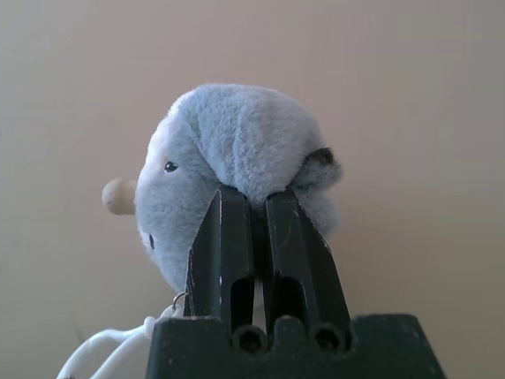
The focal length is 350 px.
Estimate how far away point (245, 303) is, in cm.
8.4
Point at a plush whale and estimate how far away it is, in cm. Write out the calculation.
Position in the image: (229, 151)
Opposite edges: (135, 209), (321, 139)
Size in the image = sqrt((321 - 135)^2 + (209 - 139)^2) = 199 px
Actual size: about 6.9 cm
Distance from the camera = focal length * actual size / size in the image = 350 * 6.9 / 199 = 12.1 cm
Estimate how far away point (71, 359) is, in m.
0.14
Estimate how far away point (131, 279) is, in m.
0.16
